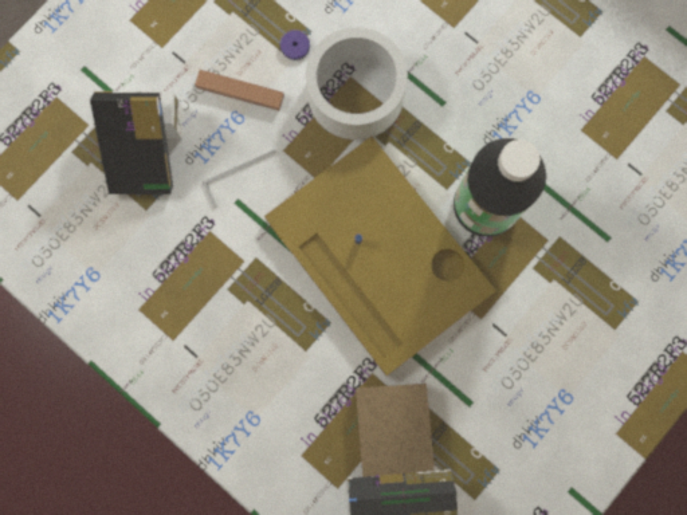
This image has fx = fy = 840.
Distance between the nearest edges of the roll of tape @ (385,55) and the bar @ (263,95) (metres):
0.024
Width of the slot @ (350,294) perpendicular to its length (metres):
0.022
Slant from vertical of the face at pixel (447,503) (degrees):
66
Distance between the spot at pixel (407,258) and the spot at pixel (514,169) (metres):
0.176
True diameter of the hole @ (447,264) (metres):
0.031
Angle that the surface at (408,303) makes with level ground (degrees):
0
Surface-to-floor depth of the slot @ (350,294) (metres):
0.005
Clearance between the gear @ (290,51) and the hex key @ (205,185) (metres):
0.094
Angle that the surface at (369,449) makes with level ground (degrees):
0
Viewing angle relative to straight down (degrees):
9
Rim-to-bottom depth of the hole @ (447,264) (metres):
0.012
